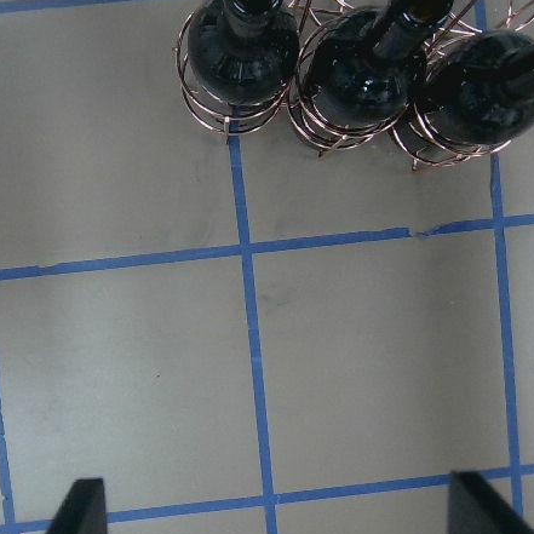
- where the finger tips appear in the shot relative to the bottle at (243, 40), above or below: below
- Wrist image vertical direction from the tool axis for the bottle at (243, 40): up
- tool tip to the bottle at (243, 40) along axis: 16.8 cm
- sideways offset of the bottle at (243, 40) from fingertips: left by 0.6 cm
